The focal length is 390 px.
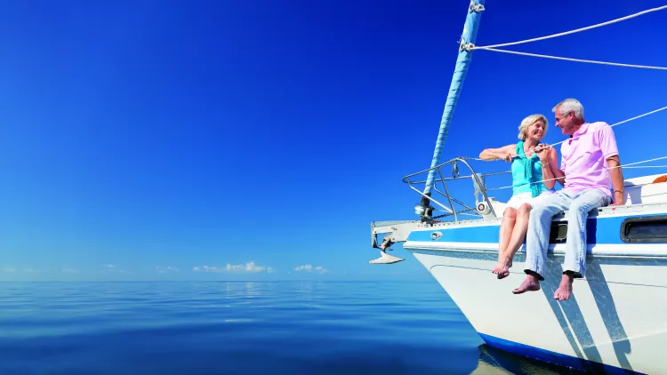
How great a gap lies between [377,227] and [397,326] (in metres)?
2.74

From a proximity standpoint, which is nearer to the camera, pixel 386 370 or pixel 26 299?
pixel 386 370

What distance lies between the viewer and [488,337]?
5707 mm

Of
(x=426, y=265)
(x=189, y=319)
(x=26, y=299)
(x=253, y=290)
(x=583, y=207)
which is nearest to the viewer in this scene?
(x=583, y=207)

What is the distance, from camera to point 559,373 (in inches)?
180

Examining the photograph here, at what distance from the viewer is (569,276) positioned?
3281mm

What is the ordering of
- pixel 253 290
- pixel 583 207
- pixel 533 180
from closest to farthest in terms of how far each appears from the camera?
pixel 583 207 < pixel 533 180 < pixel 253 290

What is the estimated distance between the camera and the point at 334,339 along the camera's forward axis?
7.07m

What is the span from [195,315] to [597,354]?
9.61 metres

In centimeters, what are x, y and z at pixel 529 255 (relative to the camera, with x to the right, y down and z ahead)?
(180, 63, 358)

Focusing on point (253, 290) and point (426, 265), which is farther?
point (253, 290)

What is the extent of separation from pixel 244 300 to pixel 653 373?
601 inches

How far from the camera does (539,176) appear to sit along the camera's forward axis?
172 inches

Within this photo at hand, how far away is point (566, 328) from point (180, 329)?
7046 mm

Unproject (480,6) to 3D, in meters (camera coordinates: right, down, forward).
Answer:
(2.51, -3.09, 6.63)

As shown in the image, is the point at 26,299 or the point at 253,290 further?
the point at 253,290

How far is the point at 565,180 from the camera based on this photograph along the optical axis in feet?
13.2

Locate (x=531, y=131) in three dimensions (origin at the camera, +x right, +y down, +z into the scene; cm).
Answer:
(220, -62, 432)

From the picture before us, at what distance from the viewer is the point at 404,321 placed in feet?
31.3

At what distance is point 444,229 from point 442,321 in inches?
206

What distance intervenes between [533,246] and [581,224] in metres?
0.44

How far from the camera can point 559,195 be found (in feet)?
12.6

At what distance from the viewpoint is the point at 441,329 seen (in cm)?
828
